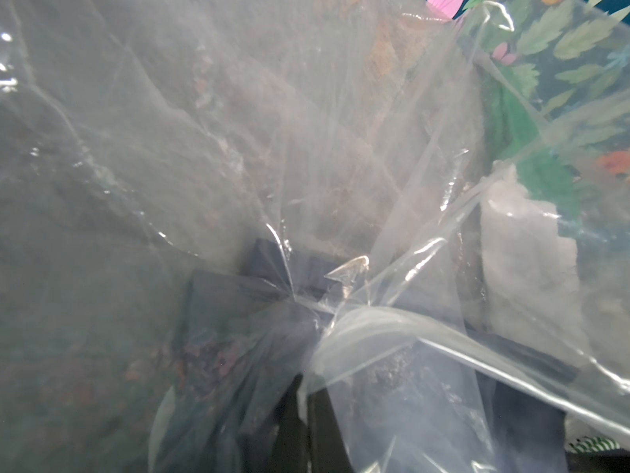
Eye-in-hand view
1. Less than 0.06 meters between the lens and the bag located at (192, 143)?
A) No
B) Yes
A
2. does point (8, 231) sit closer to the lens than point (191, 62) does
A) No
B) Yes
B
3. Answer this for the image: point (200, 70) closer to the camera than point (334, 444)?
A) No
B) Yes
A
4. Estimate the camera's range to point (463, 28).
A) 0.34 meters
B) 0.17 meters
A
